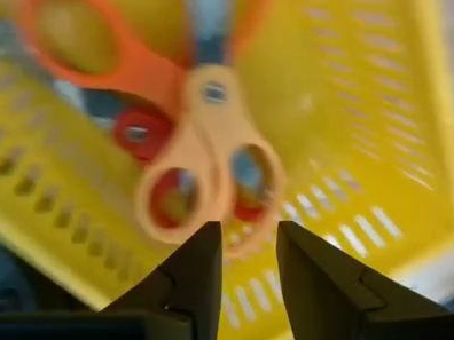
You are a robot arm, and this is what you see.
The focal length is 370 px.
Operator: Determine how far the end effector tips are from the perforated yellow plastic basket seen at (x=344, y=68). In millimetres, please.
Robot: 68 mm
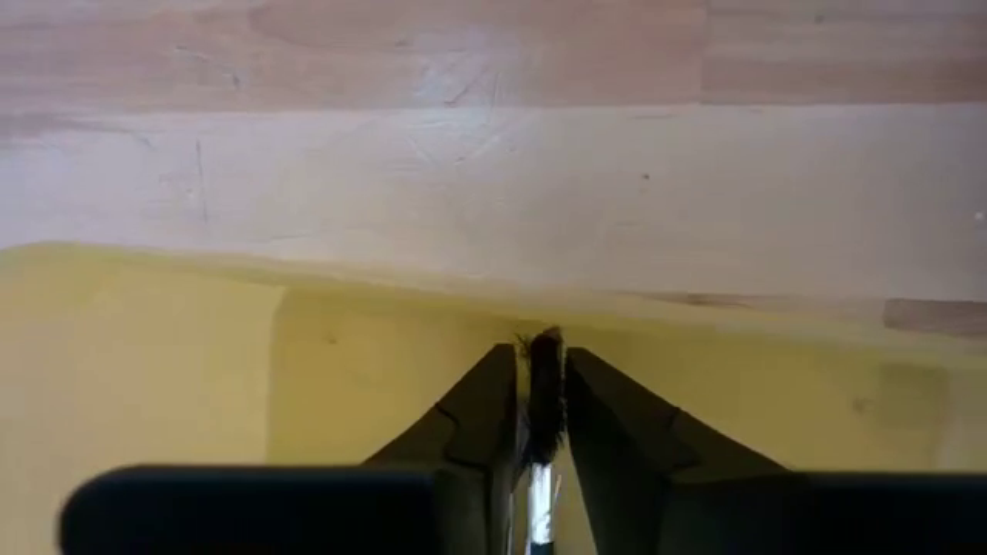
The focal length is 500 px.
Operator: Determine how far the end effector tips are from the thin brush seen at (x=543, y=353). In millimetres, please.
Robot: 3 mm
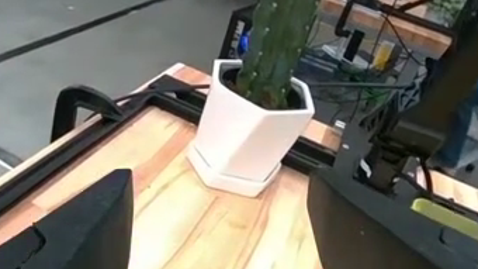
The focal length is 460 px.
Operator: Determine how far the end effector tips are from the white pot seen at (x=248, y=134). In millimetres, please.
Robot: 444 mm
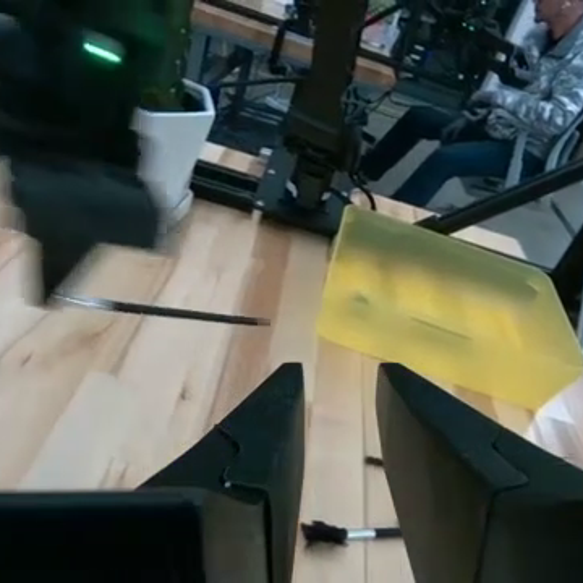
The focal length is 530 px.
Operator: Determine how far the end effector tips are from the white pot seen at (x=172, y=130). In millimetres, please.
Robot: 448 mm
